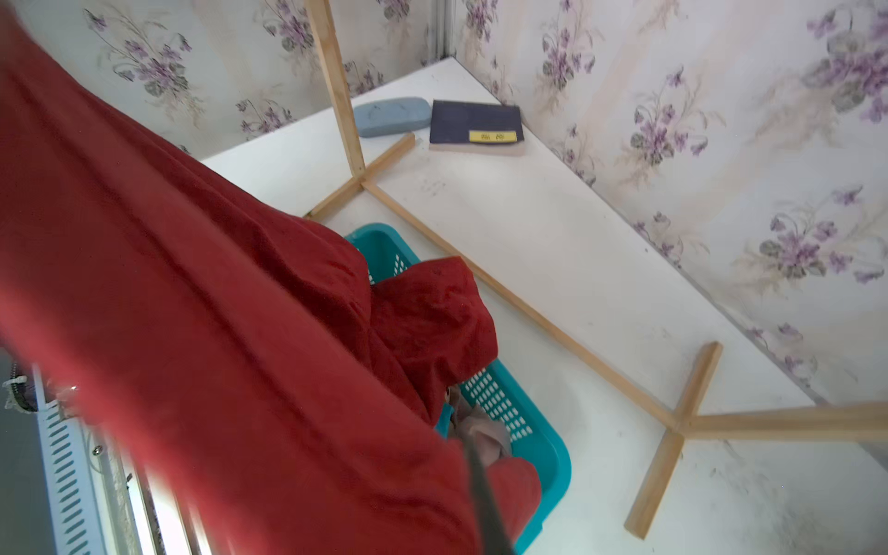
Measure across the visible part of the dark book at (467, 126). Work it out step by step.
Physical size: about 18.4 cm
Edge pixels: (430, 124), (522, 131)
Size in the image = sqrt((522 - 430)^2 + (131 - 124)^2) = 92 px
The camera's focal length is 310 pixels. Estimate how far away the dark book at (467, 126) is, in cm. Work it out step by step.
Distance from the camera = focal length * physical size / size in the image = 310 * 18.4 / 92 = 62.0 cm
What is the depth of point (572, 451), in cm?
39.9
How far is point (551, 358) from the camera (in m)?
0.449
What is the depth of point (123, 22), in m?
0.451
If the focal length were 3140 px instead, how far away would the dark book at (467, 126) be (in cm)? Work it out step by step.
Distance from the camera = focal length * physical size / size in the image = 3140 * 18.4 / 92 = 628.0 cm
